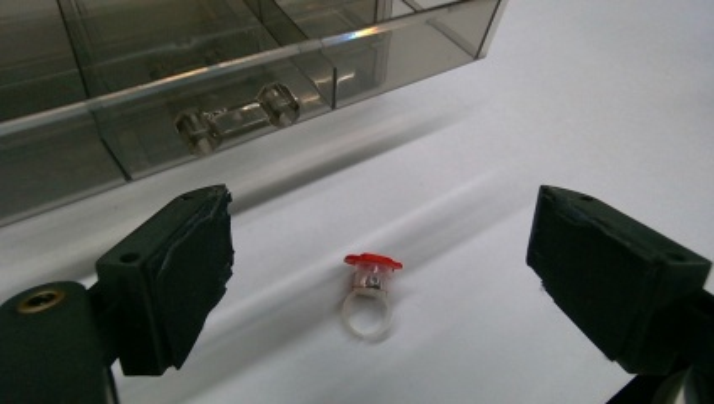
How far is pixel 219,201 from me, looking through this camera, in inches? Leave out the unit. 3.6
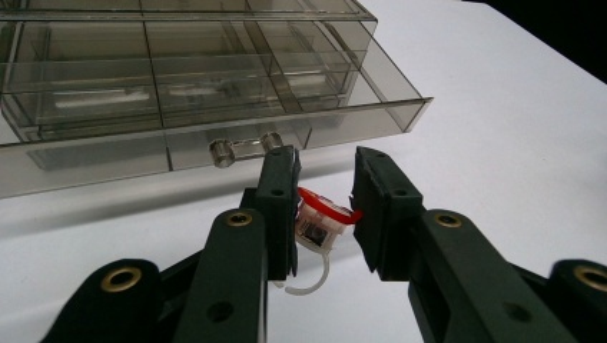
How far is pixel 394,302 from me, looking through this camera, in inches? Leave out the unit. 7.8
